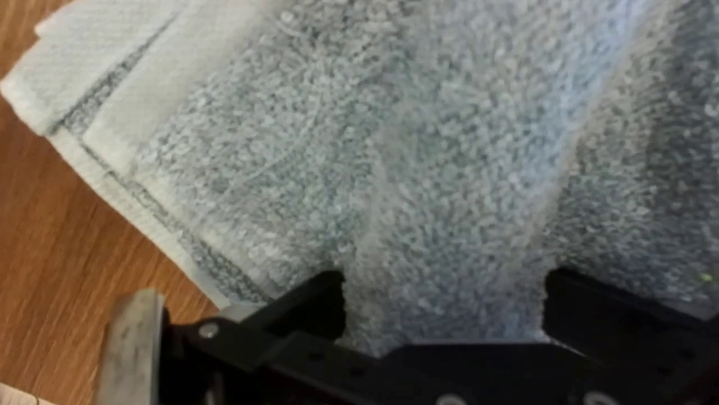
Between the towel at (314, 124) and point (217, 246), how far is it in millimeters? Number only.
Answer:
48
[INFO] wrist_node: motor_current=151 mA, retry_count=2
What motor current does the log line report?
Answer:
151 mA
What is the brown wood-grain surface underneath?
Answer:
A grey towel
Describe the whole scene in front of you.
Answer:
A grey terry-cloth towel with pale, smooth edging lies on a brown wood-grain surface and fills most of the view. The black jaws of your gripper reach in from the bottom, on either side of part of the cloth. The picture is somewhat blurry.
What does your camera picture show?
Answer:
It shows a grey towel on a brown wooden-looking surface, with your black gripper at the bottom edge.
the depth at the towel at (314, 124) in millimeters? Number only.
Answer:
117
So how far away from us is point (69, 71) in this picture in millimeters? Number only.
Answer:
113
